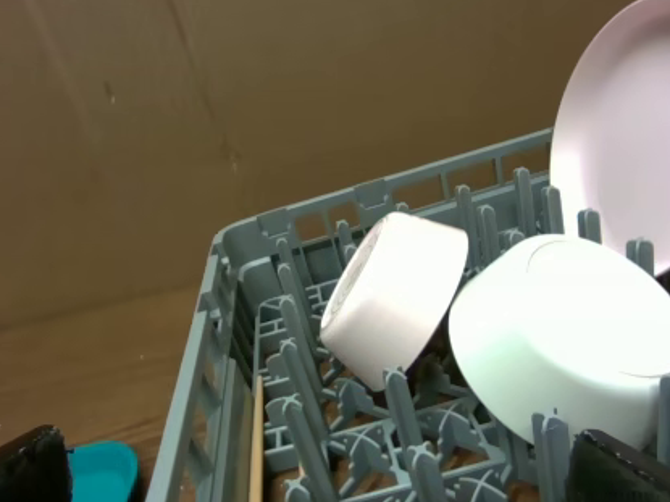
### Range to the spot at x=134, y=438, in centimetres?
Maybe 41.4 centimetres.

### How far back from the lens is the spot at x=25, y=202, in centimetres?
I'd estimate 62.7 centimetres.

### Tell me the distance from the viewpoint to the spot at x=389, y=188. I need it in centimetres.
It's about 50.3 centimetres away.

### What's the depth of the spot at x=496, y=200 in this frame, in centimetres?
It's roughly 50.2 centimetres from the lens.

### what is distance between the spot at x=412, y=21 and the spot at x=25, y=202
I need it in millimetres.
roughly 498 millimetres

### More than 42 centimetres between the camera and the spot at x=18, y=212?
yes

